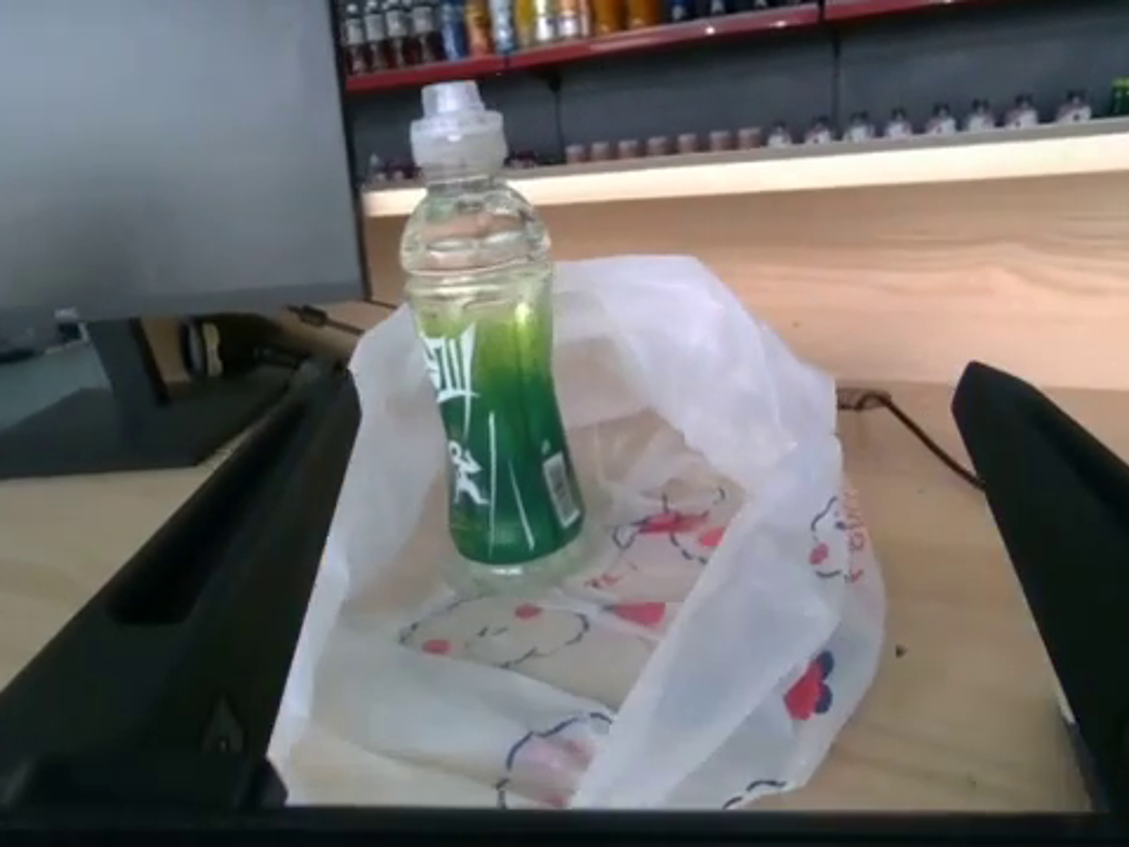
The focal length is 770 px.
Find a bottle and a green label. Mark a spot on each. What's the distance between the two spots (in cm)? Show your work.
Bottle: at (476, 248), depth ≈ 34.9 cm
Green label: at (511, 481), depth ≈ 38.7 cm
Offset in the image plane ≈ 10.9 cm
Depth offset = 38.7 - 34.9 = 3.8 cm
Distance = √(offset in the image plane² + depth offset²) = √(10.9² + 3.8²) = 11.5 cm
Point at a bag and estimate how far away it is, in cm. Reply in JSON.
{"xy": [652, 690], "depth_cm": 25.1}
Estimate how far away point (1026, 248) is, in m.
0.535
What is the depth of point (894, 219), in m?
0.561
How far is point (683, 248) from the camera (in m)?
0.634
